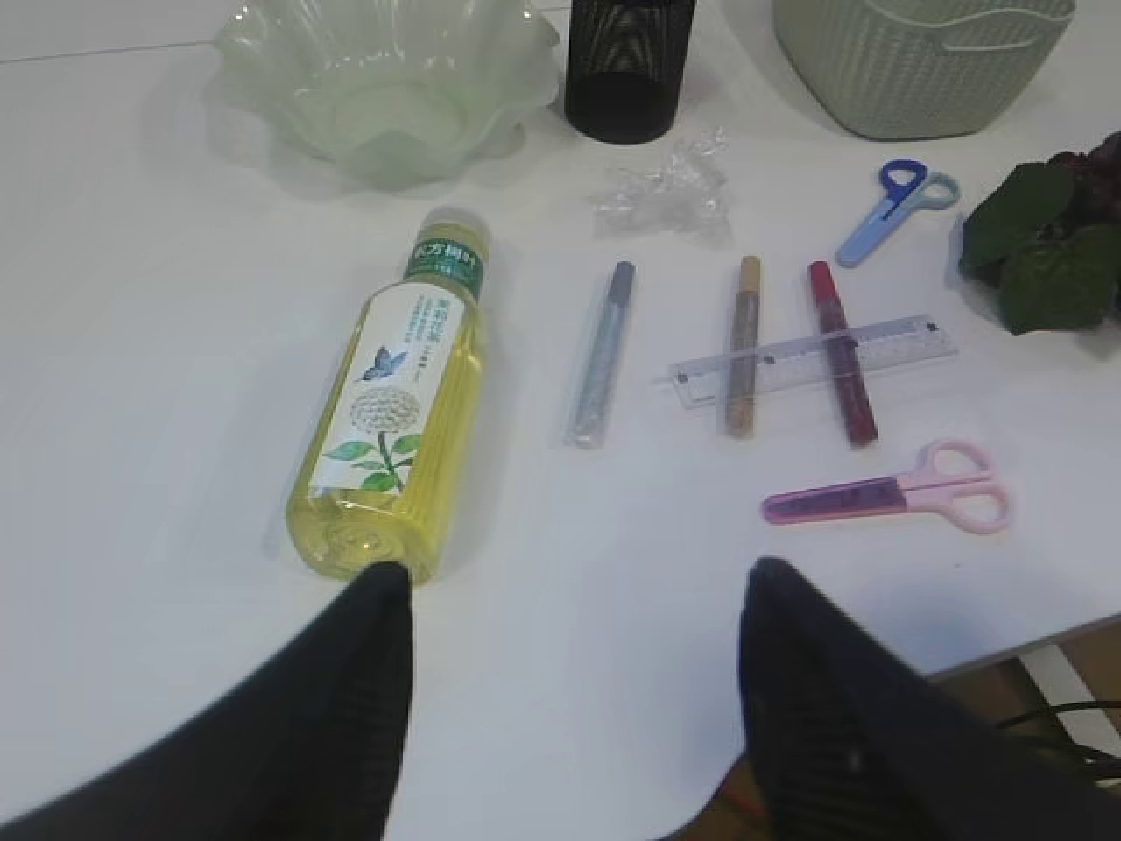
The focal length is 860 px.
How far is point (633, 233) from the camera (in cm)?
53.9
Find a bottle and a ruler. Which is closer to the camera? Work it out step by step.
Bottle: at (372, 498), depth ~ 33.9 cm
Ruler: at (913, 340), depth ~ 48.1 cm
Compare the depths: 33.9 < 48.1
Closer: bottle
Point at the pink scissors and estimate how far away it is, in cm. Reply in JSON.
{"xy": [929, 489], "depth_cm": 42.6}
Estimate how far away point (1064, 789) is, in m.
0.07
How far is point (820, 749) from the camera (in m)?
0.09
